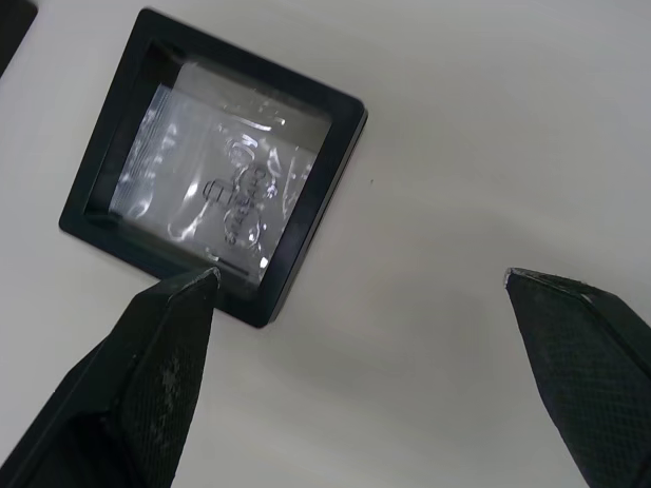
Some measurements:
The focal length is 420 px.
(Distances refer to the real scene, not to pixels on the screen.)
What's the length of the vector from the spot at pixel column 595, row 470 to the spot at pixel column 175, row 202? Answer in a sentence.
Measured point to point, the spot at pixel column 595, row 470 and the spot at pixel column 175, row 202 are 12.1 centimetres apart.
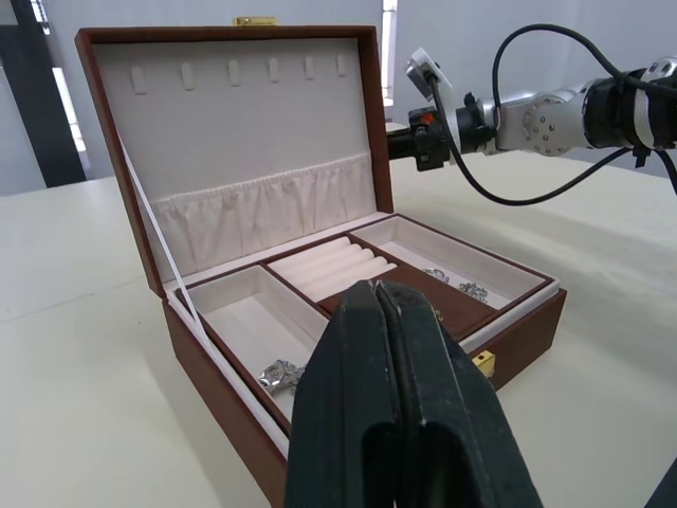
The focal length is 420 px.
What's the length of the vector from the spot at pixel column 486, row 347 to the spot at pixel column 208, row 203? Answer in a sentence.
Measured point to point, the spot at pixel column 486, row 347 and the spot at pixel column 208, row 203 are 21.8 centimetres apart.
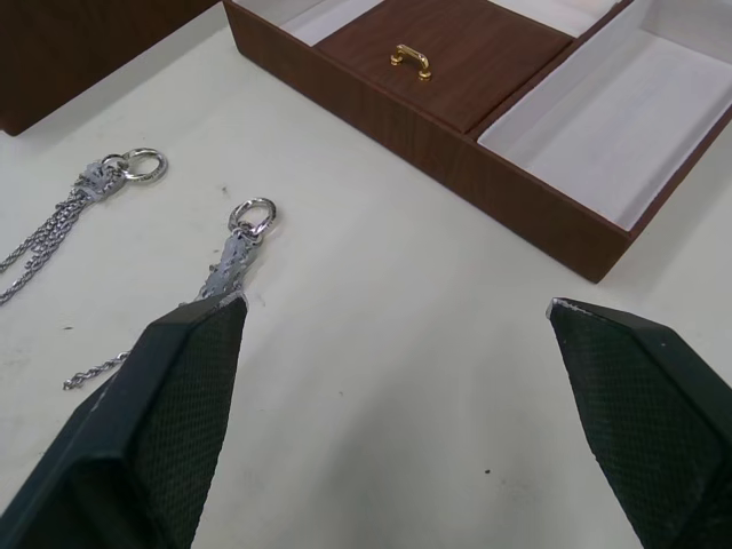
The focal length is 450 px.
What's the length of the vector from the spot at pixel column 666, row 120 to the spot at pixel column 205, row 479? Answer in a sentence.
Measured point to point, the spot at pixel column 666, row 120 and the spot at pixel column 205, row 479 are 23.5 centimetres apart.
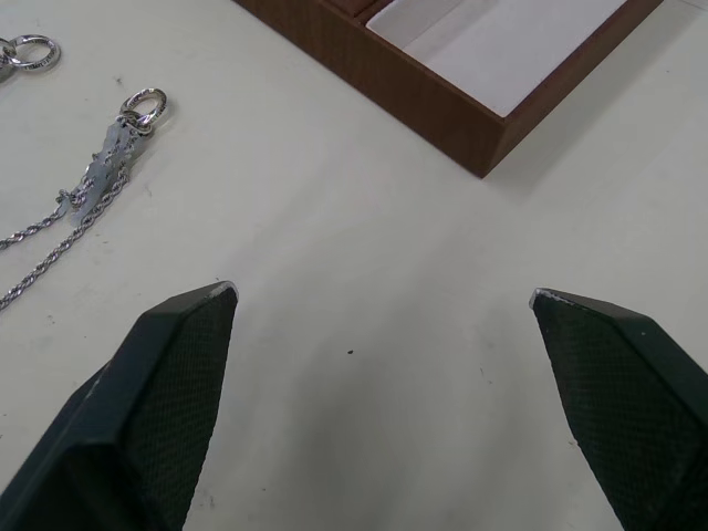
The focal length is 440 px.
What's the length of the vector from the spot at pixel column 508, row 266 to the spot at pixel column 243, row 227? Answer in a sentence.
Measured point to point, the spot at pixel column 508, row 266 and the spot at pixel column 243, row 227 are 9.1 centimetres apart.
